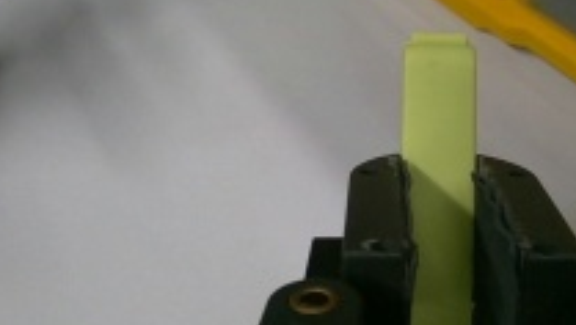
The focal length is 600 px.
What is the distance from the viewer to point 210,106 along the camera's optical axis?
0.352m

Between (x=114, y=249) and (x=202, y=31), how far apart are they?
14.5 centimetres

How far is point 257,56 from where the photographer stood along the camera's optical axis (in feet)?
1.176

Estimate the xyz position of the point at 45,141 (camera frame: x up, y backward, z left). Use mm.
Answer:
(13, -388, 145)

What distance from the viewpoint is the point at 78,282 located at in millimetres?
325

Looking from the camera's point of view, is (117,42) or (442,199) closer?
(442,199)

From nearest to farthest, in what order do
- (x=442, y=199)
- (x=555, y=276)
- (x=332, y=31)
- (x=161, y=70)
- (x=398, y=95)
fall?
(x=555, y=276) → (x=442, y=199) → (x=398, y=95) → (x=332, y=31) → (x=161, y=70)

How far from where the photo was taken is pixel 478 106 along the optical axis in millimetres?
285

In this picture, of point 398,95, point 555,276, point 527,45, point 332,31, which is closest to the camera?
point 555,276

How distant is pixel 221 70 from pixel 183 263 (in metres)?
0.119

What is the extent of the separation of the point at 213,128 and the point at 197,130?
10 mm

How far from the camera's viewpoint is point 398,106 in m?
0.303

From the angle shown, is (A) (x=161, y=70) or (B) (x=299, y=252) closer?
(B) (x=299, y=252)

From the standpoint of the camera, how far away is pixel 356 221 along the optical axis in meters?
0.076

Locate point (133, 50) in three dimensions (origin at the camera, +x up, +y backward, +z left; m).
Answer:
(0.071, -0.400, 0.097)

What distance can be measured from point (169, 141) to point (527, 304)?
0.300 m

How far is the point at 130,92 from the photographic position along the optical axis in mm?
382

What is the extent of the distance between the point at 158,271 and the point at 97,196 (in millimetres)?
66

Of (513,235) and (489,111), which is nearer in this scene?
(513,235)

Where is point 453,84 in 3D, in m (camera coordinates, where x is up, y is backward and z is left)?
(0.012, -0.085, -0.024)

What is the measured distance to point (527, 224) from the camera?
0.229 feet

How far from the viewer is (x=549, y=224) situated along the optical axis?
7.0 centimetres

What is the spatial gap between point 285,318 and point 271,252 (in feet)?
0.749
